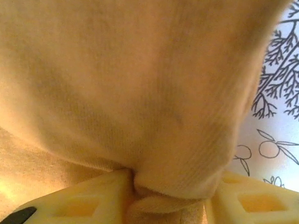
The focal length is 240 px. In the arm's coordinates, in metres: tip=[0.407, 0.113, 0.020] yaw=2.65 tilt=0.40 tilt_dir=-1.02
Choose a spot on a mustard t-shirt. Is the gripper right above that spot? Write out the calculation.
Mustard t-shirt: pixel (121, 67)
Spot straight below the gripper: (170, 179)
Gap right in the image ≈ -0.012 m
Gap up in the image ≈ 0.046 m
Image right, in the arm's axes = (cos(yaw), sin(yaw)) = (cos(2.65), sin(2.65)) = (-0.882, 0.472)
Image up, in the arm's axes = (-sin(yaw), cos(yaw)) = (-0.472, -0.882)
Move = gap right × image right + gap up × image up = -0.012 × (-0.882, 0.472) + 0.046 × (-0.472, -0.882) = (-0.011, -0.046) m
Goal = tip + move = (0.407, 0.113) + (-0.011, -0.046) = (0.396, 0.067) m
Length of the move = √((-0.011)² + (-0.046)²) = 0.047 m
Lined up (within 0.02 m)? 0.047 ≥ 0.02, so no
